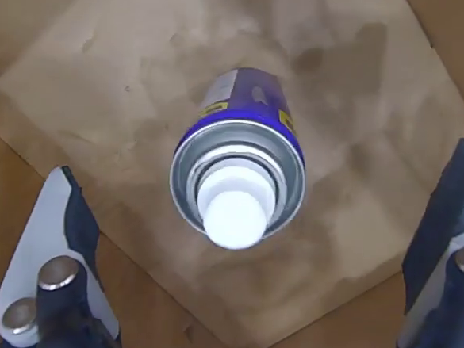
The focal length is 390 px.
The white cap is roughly 2 centimetres across.
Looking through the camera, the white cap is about 10 centimetres away.
